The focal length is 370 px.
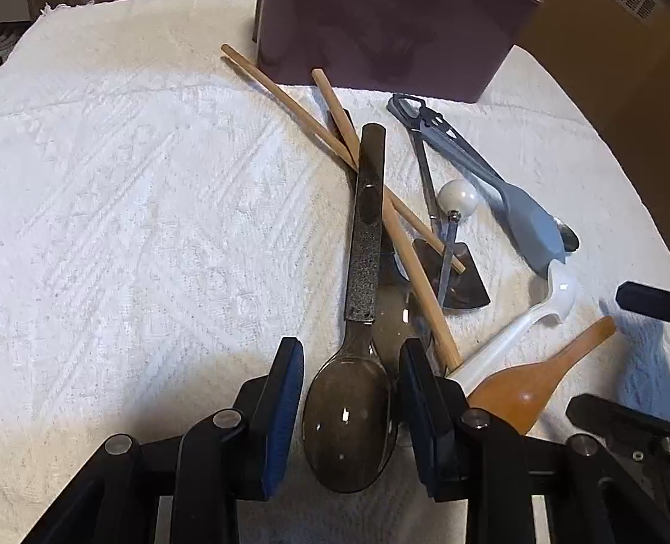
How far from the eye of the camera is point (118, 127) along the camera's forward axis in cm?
16.8

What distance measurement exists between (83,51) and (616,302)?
1.347 feet

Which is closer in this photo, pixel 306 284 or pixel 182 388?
pixel 182 388

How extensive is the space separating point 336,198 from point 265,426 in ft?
0.40

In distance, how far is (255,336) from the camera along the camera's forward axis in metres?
0.14

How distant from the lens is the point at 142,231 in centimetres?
14.5

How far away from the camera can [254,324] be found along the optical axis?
13.9cm

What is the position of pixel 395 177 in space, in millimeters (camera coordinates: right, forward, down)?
(33, 196, -52)

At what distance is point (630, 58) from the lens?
0.52 m

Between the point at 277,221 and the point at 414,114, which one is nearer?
the point at 277,221

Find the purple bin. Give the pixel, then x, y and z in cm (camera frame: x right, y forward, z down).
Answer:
(385, 25), at (2.9, 18.5, -14.7)

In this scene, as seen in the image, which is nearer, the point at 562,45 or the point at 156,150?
the point at 156,150

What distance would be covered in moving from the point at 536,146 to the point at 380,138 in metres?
0.16

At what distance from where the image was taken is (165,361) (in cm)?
12.4

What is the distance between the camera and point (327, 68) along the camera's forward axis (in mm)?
209

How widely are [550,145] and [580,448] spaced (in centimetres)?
28.3

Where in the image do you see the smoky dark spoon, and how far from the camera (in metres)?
(352,422), 0.113 metres

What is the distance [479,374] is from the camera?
138 mm

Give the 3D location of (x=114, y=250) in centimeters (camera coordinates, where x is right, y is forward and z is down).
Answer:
(-9.4, 13.8, -0.8)
